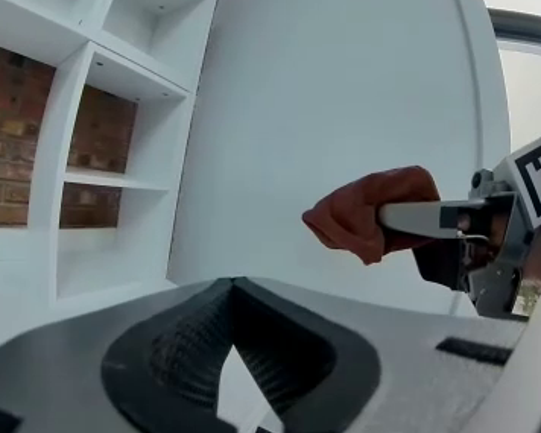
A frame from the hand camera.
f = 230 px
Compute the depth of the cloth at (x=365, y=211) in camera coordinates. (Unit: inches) About 9.0 inches.
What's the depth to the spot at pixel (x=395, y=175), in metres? Estimated at 0.223 metres.
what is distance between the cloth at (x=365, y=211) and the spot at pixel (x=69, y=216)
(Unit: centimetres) Approximately 77.2 centimetres.
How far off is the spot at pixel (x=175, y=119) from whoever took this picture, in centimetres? Depth: 51.9 centimetres.
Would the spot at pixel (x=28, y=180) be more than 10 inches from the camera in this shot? Yes.
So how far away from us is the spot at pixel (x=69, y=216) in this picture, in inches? Depth: 21.6 inches.
